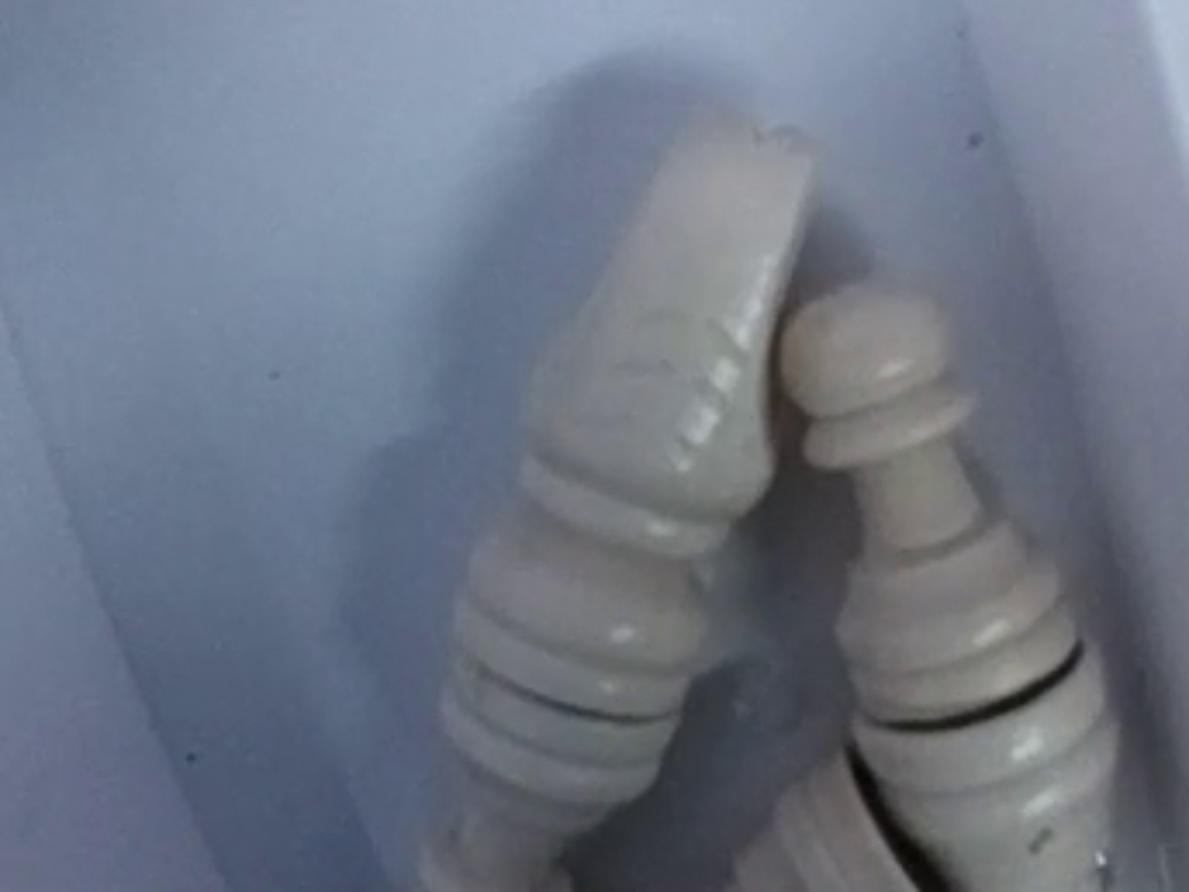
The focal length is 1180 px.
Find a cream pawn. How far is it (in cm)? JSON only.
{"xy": [983, 696], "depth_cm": 7.4}
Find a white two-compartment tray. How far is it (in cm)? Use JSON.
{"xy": [153, 157], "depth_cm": 7.8}
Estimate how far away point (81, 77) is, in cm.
7.6
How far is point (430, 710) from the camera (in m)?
0.089
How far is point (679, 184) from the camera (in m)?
0.071
